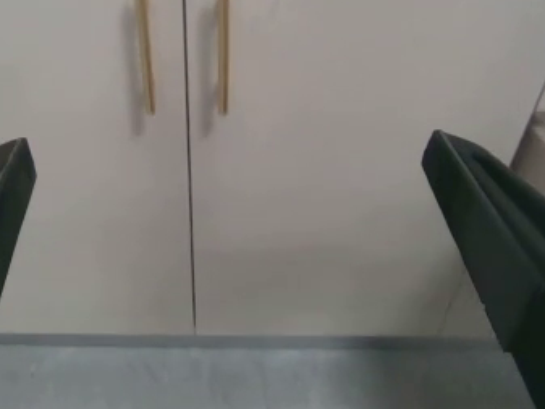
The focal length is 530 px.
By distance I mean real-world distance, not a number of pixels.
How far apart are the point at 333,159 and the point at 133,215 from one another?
0.883 feet

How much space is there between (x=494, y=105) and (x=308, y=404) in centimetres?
56.6

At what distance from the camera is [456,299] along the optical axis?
0.864 metres

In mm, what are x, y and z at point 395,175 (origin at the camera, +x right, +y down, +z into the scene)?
(150, -37, 689)

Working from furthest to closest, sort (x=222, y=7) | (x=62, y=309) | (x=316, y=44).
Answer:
1. (x=62, y=309)
2. (x=316, y=44)
3. (x=222, y=7)

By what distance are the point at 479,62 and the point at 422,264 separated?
1.044 feet

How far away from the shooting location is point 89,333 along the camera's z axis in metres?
0.844

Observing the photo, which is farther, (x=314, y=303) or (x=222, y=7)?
(x=314, y=303)

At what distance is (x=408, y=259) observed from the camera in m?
0.795

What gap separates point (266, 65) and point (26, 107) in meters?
0.275

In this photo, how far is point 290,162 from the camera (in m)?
0.658

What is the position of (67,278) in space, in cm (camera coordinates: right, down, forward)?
(-30.6, 11.2, 75.2)

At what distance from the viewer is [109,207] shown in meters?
0.674

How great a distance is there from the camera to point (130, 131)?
601 mm

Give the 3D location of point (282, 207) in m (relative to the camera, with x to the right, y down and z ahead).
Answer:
(0.009, 0.004, 0.705)

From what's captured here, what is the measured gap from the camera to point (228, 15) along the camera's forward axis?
20.68 inches

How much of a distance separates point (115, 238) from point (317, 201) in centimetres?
27.9

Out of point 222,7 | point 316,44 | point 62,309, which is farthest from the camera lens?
point 62,309

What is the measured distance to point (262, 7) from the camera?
1.719 ft

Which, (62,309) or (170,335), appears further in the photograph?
(170,335)

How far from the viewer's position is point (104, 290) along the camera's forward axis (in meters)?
0.777

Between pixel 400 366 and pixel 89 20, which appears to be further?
pixel 400 366

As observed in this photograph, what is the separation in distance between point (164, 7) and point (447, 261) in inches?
21.14
